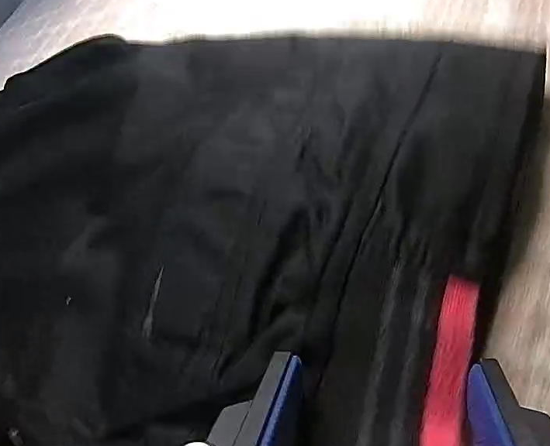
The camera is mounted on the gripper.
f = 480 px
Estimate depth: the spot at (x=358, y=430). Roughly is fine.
117 millimeters
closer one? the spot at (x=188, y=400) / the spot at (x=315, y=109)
the spot at (x=188, y=400)
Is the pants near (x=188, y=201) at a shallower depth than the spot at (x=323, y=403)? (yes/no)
no
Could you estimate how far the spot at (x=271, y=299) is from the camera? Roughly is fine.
144 millimeters
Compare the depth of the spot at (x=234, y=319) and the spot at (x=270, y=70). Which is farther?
the spot at (x=270, y=70)
